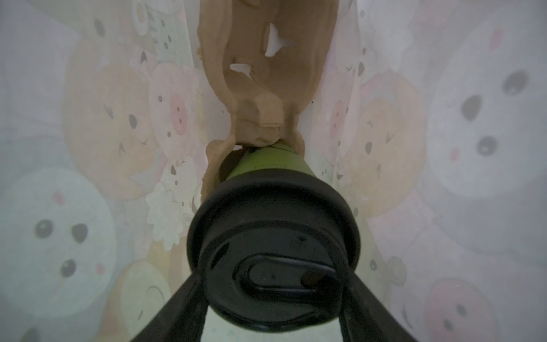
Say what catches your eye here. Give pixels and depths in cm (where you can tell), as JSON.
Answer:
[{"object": "brown moulded-pulp carrier", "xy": [266, 59], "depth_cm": 17.0}, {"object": "black lid", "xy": [273, 255]}]

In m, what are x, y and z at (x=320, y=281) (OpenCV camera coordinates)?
(0.021, 0.045, 0.081)

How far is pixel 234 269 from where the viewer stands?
7.7cm

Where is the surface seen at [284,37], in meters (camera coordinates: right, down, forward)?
(0.012, -0.100, 0.159)

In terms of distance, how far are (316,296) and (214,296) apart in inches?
1.72

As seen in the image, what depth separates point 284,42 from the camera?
0.165m

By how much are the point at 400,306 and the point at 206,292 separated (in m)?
0.091

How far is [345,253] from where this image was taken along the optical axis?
7.7 centimetres

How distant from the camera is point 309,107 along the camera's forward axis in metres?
0.185

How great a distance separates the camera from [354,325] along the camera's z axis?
76mm

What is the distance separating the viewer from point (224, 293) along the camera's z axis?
0.266 ft

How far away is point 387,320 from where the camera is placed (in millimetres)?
61

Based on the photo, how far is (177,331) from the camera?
0.214 feet

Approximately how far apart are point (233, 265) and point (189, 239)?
2.2 centimetres
